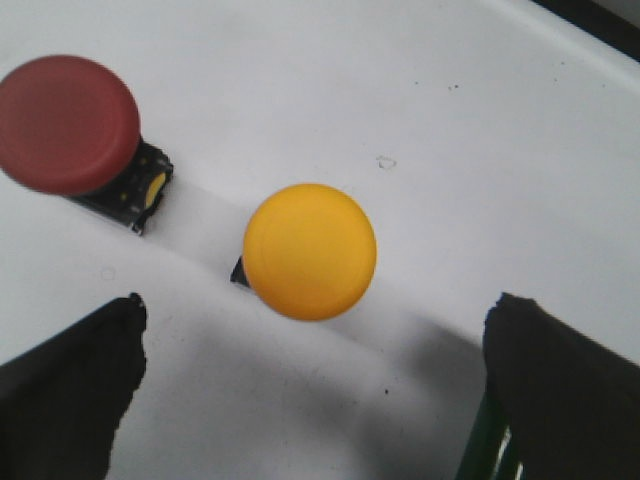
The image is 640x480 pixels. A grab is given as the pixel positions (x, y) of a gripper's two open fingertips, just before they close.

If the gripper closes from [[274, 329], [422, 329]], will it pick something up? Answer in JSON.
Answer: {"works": false, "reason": "finger_hits_object"}

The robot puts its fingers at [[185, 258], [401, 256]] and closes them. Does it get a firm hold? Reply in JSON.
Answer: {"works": true}

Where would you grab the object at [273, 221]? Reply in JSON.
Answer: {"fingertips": [[241, 190], [356, 332]]}

